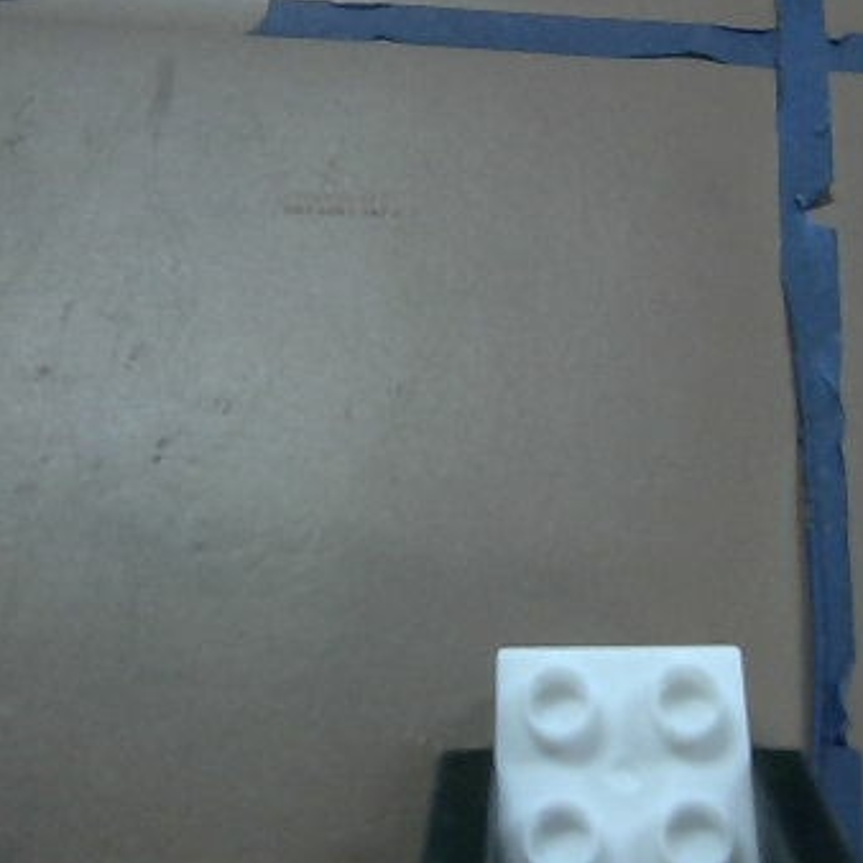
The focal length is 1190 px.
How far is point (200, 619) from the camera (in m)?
0.178
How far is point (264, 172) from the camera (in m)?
0.216
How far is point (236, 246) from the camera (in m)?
0.209
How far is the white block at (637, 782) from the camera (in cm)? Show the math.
True span: about 3.1 cm
Endpoints: (496, 782), (749, 782)
Span in the image = 749 - 496 = 253 px
Distance from the camera = focal length * true span / span in the image = 1190 * 3.1 / 253 = 14.6 cm
